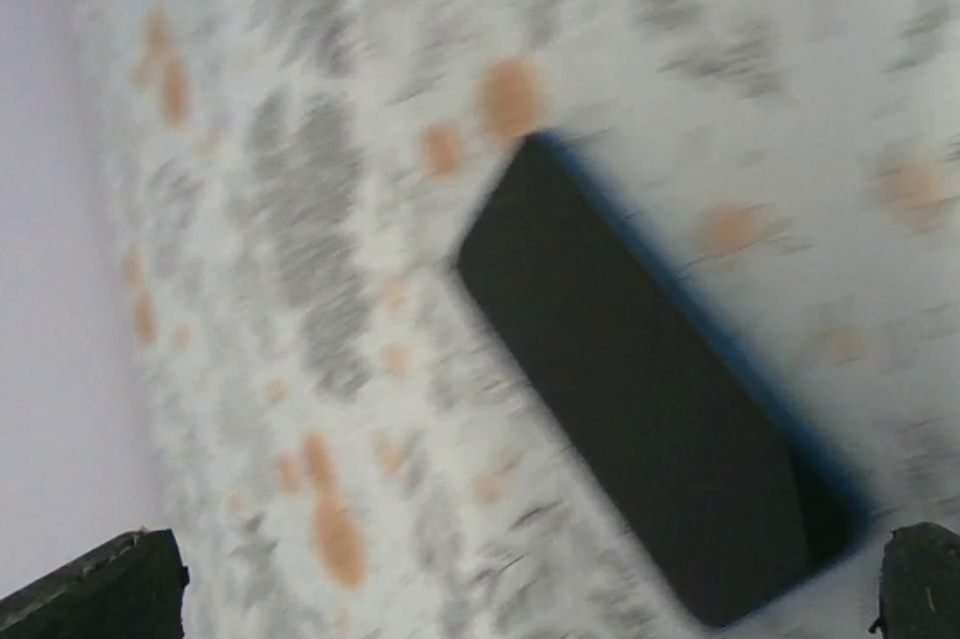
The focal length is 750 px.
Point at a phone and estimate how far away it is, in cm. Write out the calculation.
Location: (643, 405)
Edges: (510, 165), (799, 585)
Size in the image = √((799 − 510)² + (585 − 165)²) = 510 px
Physical size ≈ 14.5 cm
Depth = focal length × physical size ÷ size in the image = 750 × 14.5 ÷ 510 = 21.3 cm
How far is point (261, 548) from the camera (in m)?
0.45
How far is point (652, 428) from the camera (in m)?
0.22
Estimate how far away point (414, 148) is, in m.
0.29
